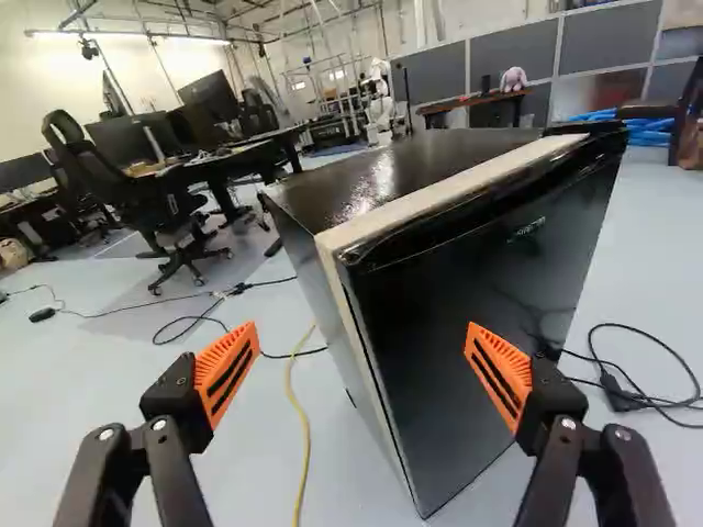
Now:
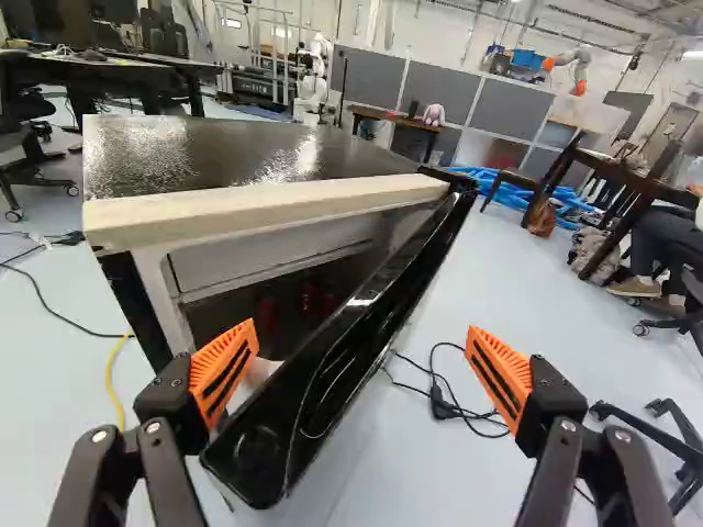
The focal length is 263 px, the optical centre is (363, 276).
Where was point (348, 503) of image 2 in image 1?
hidden
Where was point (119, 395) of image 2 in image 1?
[301, 405]
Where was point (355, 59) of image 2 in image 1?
[413, 65]
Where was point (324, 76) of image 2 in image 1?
[388, 93]
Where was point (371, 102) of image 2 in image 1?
[438, 97]
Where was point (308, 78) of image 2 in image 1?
[375, 102]
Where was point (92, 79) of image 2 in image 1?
[226, 168]
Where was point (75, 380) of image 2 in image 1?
[266, 393]
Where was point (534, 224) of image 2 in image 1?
[687, 157]
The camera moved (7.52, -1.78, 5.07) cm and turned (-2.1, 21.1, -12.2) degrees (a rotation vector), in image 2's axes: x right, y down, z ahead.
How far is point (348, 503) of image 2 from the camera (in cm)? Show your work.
Match in image 1: hidden, so can't triangulate
Depth ~ 69.4 cm
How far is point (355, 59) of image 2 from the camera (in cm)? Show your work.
Match in image 1: (413, 65)
Lens distortion: small
Corrected for the turn = (413, 65) rotated by (2.1, -21.1, 12.2) degrees = (361, 61)
Disparity in x = 361 - 355 = 6 px, too small to triangulate
Depth ~ 263.8 cm
